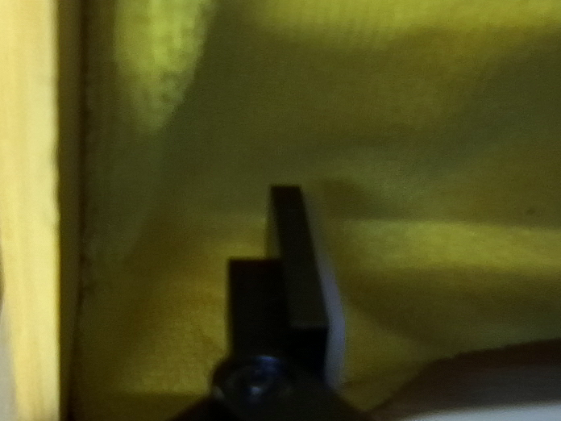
Operator: How long would a straight line from point (280, 364) to point (264, 362) be? I need it in centimetres.
Robot: about 0.2 centimetres
Operator: I want to know how far point (264, 362) is from the camera. I need it in centimetres.
Robot: about 10.4 centimetres
Operator: At what distance from the camera does point (261, 364) appear? I need it in centimetres.
Robot: about 10.4 centimetres
